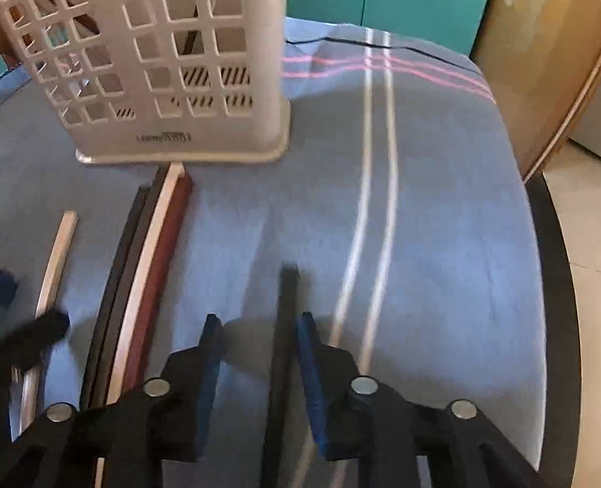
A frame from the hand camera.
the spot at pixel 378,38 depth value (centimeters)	21
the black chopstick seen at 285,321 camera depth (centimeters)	13
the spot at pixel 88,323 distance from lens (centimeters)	12
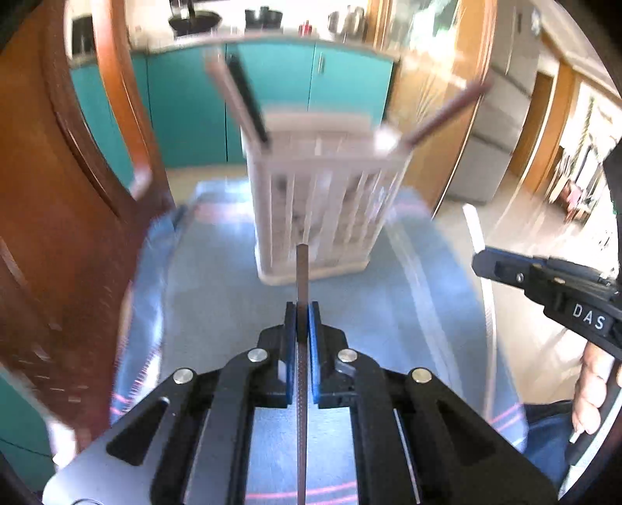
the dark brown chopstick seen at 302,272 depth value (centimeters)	14
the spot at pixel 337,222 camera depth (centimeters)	22
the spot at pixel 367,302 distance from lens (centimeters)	25
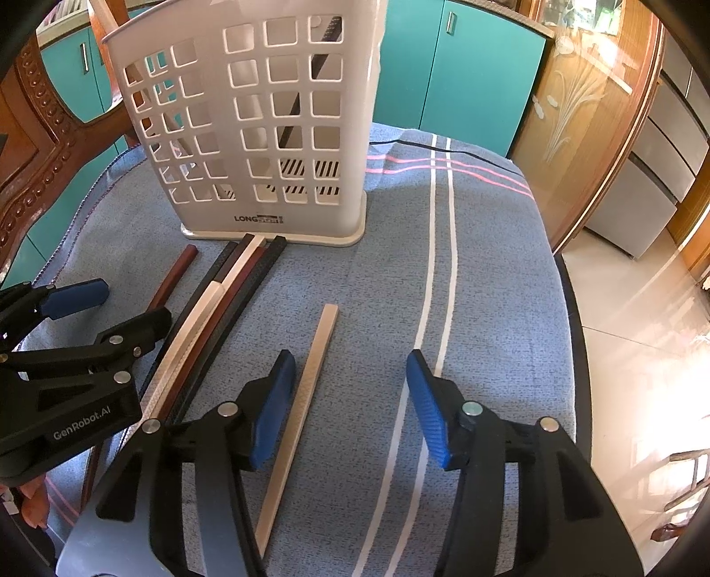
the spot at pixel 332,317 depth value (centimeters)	13
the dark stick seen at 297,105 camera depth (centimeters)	10
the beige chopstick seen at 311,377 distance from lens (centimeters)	12
